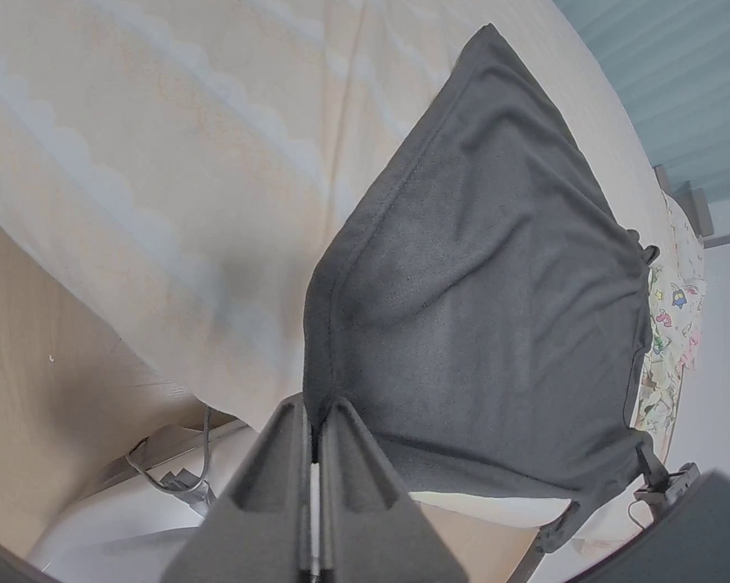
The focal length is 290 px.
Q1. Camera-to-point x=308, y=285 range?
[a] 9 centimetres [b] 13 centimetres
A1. [b] 13 centimetres

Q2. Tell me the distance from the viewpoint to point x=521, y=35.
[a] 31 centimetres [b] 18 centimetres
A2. [a] 31 centimetres

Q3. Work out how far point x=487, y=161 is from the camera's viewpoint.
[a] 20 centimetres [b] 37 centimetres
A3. [a] 20 centimetres

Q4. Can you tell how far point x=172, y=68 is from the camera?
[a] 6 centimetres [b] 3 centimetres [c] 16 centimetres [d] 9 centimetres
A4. [d] 9 centimetres

